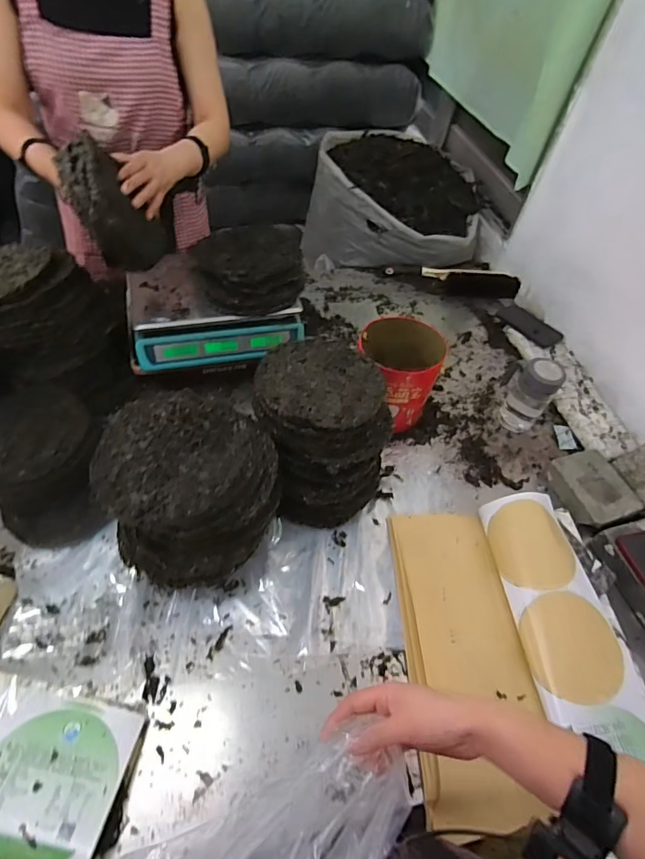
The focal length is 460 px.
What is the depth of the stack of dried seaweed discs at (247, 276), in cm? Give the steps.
Edges: (193, 269), (304, 269)
Physical size ~ 22.5 cm
Size in the image = 304 - 193 = 111 px
Depth = focal length * physical size / size in the image = 460 * 22.5 / 111 = 93.2 cm
